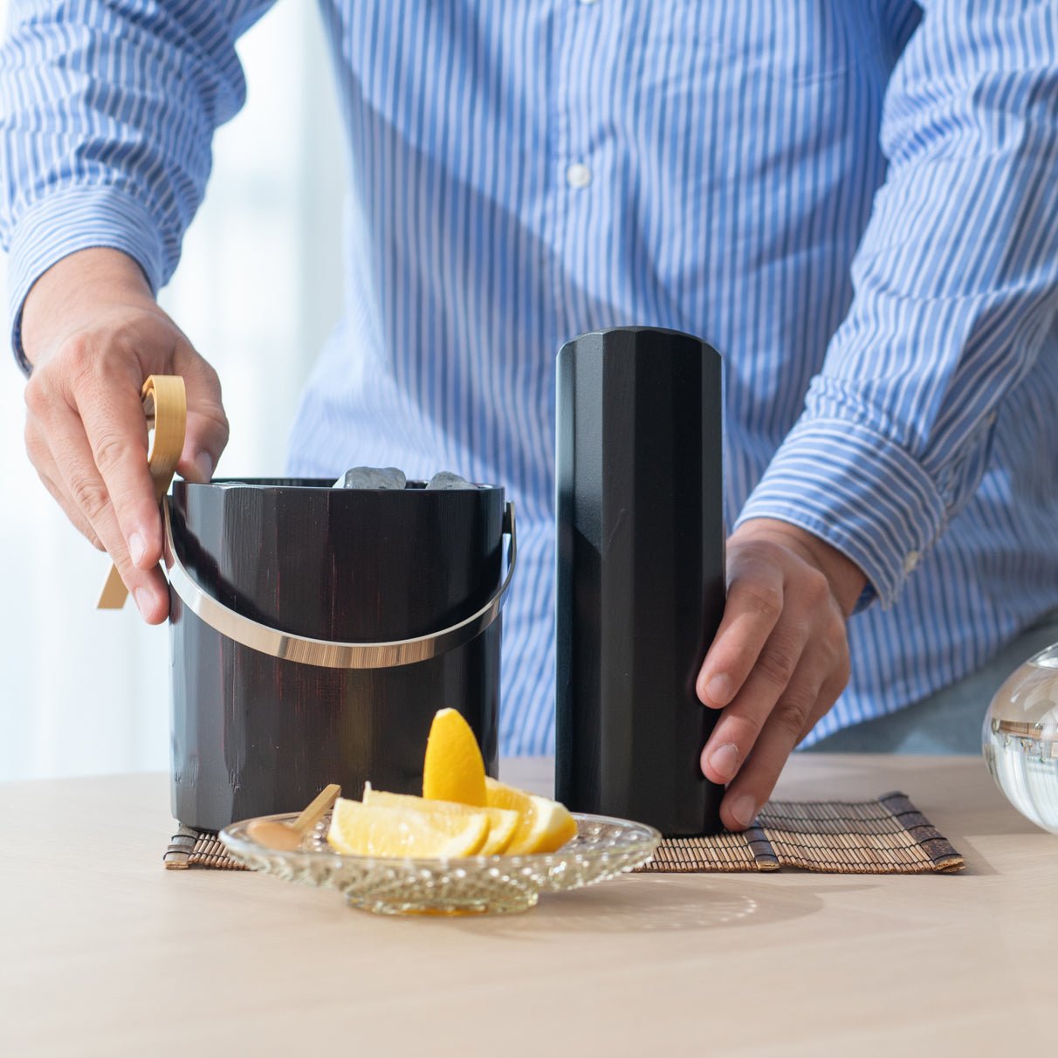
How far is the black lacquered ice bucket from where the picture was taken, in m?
approximately 0.963m
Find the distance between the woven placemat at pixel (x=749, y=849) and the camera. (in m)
approximately 0.979m
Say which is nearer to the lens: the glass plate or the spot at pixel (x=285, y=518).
the glass plate
